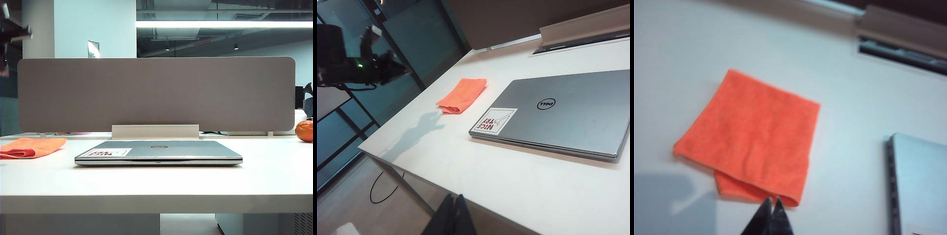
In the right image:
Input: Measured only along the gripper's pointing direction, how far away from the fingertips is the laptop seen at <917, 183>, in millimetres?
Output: 160
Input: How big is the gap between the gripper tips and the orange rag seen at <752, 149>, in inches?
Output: 8.1
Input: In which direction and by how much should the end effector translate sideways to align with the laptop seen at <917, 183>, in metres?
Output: right: 0.176
